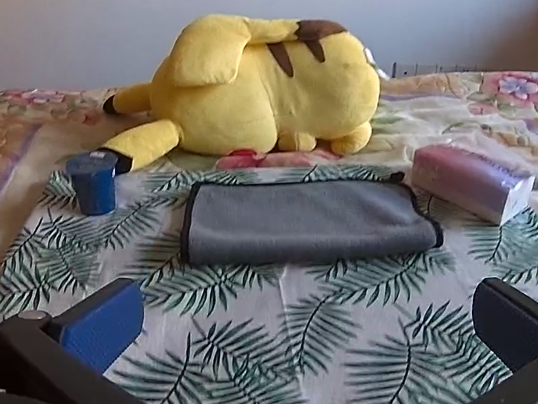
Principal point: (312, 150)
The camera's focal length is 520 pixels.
Give the position of the yellow plush toy in the camera frame (x right, y up, z backward), in mm.
=> (-72, 107, -799)
Hey, could you tell me where the small blue cup sits relative to the gripper camera? Give me x, y, z in mm, with the axes defined as x right, y up, z backward.
=> (-263, -25, -577)
Write the position of the pink packet relative to the camera as x, y, z, in mm, using the axes x right, y up, z backward.
=> (204, -27, -632)
